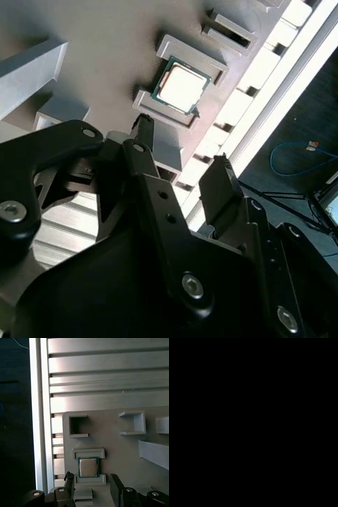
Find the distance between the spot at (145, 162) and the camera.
107 mm
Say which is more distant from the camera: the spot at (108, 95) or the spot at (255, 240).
The spot at (108, 95)
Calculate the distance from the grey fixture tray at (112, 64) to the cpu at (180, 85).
60 mm
